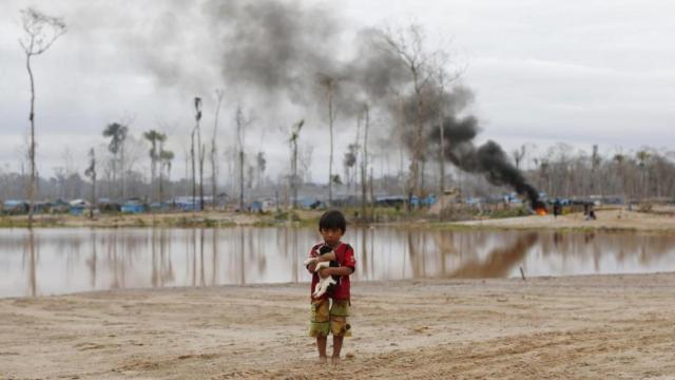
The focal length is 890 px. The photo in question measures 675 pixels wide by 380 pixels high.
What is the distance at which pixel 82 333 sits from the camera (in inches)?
473

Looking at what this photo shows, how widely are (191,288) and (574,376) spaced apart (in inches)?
566

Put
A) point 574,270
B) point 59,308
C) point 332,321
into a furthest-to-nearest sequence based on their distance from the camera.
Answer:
point 574,270 → point 59,308 → point 332,321

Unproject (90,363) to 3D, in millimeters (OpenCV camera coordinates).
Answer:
(-2554, 1792, 9188)

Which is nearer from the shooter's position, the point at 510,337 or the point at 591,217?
the point at 510,337

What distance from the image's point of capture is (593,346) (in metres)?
9.32

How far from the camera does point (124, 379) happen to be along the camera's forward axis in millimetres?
8141

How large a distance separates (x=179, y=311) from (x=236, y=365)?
6.52 metres

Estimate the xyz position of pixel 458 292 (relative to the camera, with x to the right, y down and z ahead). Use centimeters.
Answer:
(247, 211, 1822)

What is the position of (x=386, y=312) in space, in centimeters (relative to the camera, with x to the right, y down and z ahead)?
(79, 197, 1425)

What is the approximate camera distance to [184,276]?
25156 millimetres

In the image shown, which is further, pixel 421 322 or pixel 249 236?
pixel 249 236

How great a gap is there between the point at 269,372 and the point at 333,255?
3.97 ft

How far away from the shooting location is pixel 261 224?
214 feet

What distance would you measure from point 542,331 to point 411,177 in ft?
226

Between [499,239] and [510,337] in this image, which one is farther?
[499,239]

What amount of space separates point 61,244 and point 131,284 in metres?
19.9

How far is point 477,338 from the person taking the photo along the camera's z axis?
10.5m

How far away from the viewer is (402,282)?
2211cm

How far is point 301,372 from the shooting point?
8125mm

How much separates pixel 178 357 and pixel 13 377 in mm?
1741

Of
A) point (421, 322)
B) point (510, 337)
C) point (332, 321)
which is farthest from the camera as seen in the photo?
point (421, 322)

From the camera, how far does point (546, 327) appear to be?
1152cm
